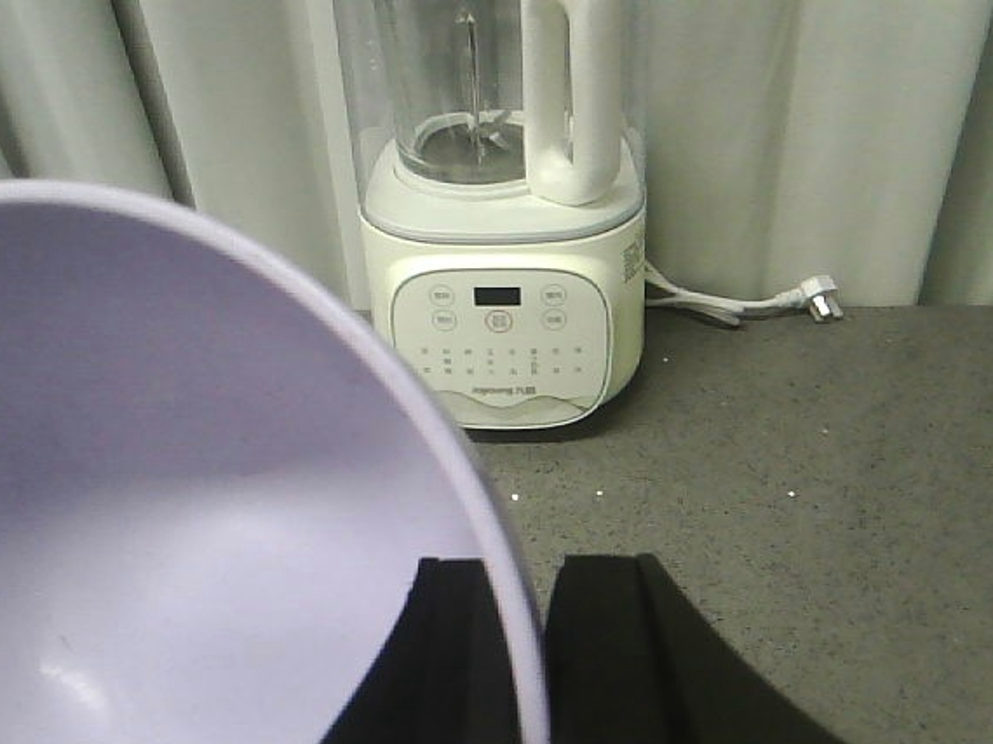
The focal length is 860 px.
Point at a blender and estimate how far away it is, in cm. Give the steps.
Position in the image: (495, 112)
Edges: (361, 214), (643, 214)
Span in the image = 643 − 361 = 282 px
True span ≈ 18.7 cm
Depth = focal length × true span ÷ span in the image = 860 × 18.7 ÷ 282 = 57.0 cm
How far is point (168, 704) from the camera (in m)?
0.159
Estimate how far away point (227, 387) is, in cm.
14.3
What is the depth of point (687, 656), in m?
0.087
